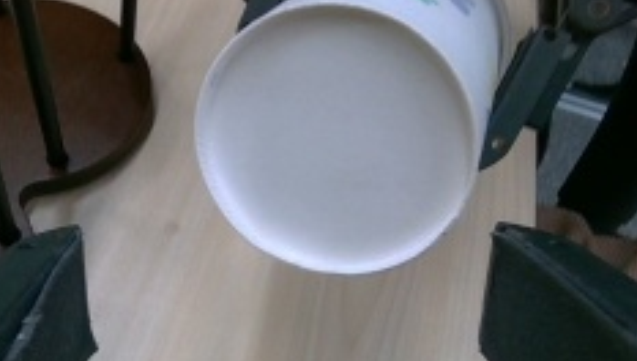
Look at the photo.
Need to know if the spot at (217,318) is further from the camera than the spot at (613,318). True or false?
True
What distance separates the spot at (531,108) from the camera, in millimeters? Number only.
152
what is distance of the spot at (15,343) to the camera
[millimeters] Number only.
66
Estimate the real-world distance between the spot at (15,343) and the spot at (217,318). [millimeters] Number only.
149
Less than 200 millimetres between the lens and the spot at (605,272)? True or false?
True
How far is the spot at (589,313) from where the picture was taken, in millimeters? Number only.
77
